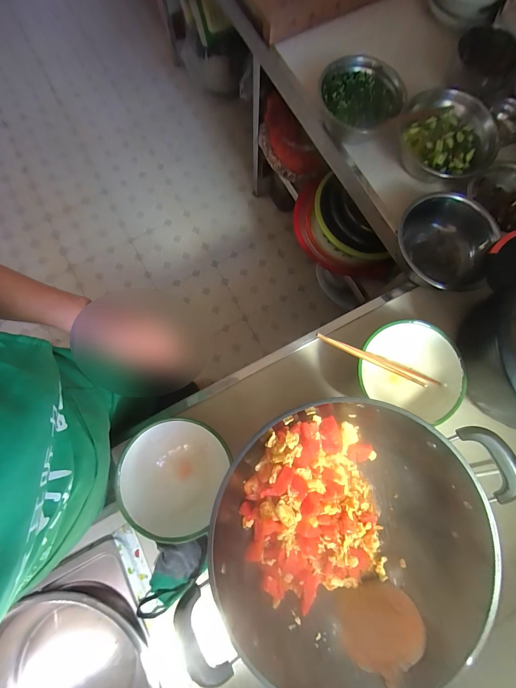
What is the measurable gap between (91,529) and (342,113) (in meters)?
1.04

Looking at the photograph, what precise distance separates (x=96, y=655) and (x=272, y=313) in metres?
1.14

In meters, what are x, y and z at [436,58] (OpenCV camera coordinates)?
(0.534, -0.854, 0.854)

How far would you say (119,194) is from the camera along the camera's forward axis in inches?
56.48

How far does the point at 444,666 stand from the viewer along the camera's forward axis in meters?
0.33

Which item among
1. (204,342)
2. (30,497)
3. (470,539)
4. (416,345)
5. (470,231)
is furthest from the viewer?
(204,342)

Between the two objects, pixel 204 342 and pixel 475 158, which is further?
pixel 204 342

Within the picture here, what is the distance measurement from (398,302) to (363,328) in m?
0.10

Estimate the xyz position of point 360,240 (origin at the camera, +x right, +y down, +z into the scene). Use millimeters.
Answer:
(331, -335, 926)

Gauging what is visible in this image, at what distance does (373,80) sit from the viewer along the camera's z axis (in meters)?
0.67

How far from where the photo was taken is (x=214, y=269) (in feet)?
4.59

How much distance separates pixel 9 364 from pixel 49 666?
73.8 centimetres

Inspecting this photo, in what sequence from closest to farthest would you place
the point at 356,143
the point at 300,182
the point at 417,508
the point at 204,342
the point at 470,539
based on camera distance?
the point at 470,539
the point at 417,508
the point at 356,143
the point at 300,182
the point at 204,342

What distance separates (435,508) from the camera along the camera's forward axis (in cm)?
40.9

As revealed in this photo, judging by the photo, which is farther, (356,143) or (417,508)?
(356,143)

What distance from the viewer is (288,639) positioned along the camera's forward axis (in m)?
0.37

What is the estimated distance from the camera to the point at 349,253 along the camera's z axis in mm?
971

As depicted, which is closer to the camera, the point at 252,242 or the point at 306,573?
the point at 306,573

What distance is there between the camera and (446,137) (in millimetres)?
629

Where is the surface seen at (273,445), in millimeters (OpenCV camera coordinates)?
(23, 148, 420)

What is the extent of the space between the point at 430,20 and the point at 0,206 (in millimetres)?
1807

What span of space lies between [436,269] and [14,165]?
71.83 inches

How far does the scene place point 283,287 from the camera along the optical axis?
137.1 centimetres
